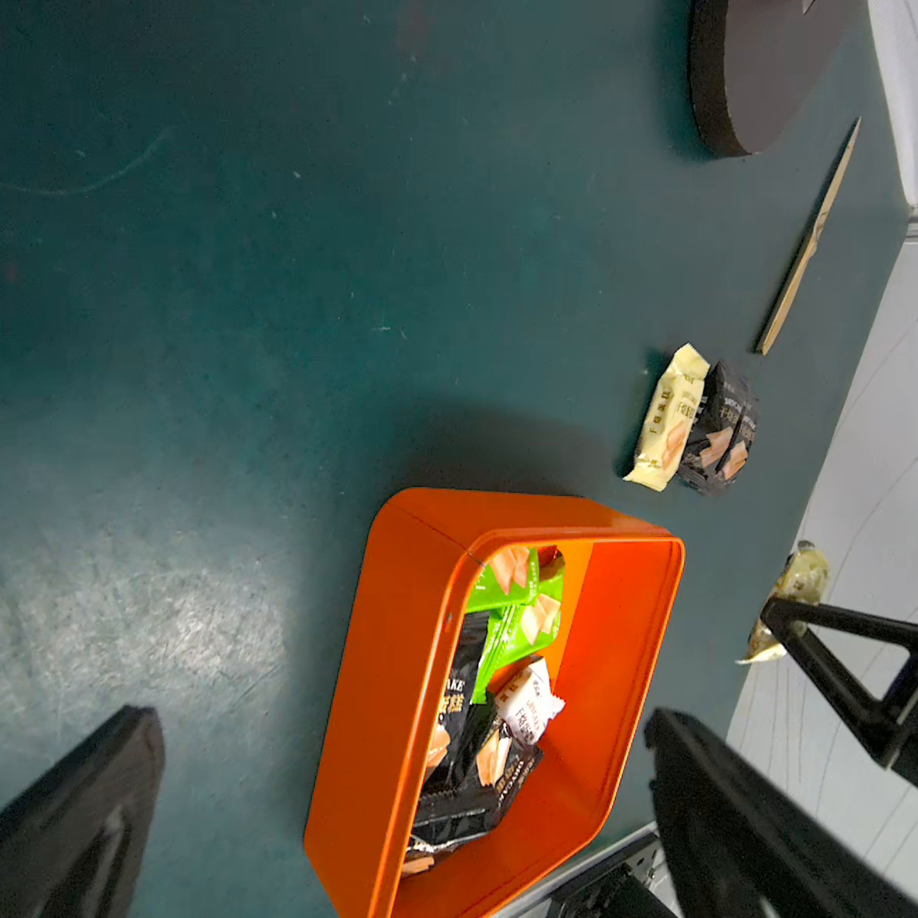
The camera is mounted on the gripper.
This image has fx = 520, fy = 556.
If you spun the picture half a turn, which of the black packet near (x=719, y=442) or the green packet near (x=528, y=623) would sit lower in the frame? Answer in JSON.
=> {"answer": "the black packet"}
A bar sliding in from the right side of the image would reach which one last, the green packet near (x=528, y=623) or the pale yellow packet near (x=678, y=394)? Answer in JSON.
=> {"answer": "the green packet"}
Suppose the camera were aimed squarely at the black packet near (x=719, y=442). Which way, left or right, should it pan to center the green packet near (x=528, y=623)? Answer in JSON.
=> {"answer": "left"}
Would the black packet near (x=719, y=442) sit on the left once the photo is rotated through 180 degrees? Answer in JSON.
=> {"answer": "yes"}
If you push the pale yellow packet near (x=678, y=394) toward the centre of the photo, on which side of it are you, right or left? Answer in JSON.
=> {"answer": "right"}
